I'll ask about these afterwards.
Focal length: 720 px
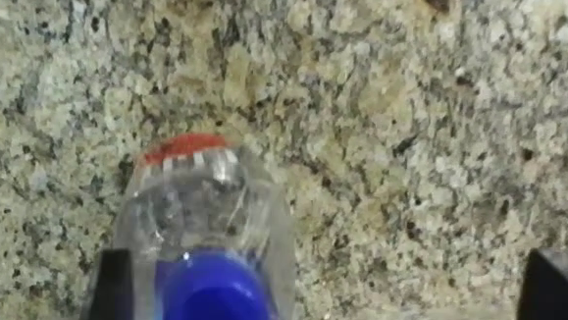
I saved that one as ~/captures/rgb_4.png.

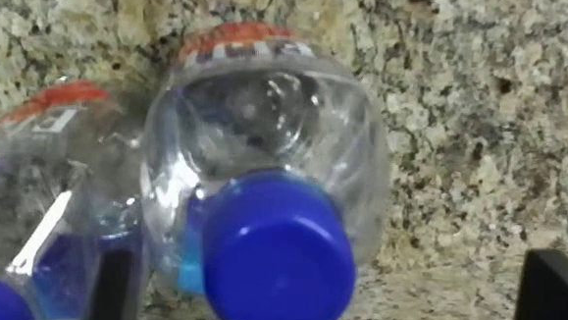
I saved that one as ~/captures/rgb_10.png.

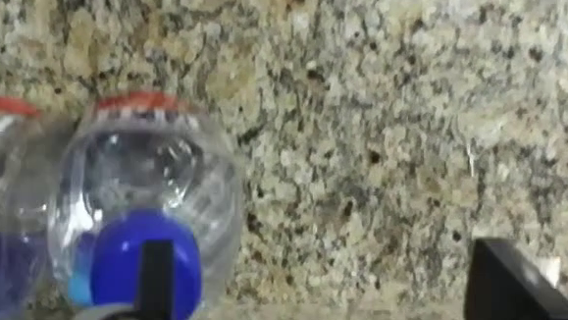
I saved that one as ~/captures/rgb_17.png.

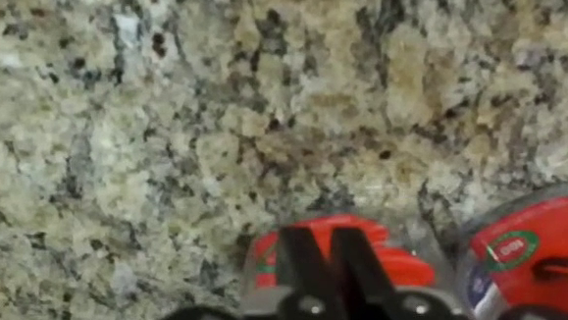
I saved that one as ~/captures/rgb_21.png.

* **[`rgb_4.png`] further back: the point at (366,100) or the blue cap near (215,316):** The point at (366,100)
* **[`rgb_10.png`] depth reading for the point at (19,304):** 0.151 m
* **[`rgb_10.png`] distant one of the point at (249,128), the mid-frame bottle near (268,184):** The point at (249,128)
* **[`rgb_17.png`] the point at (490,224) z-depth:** 0.400 m
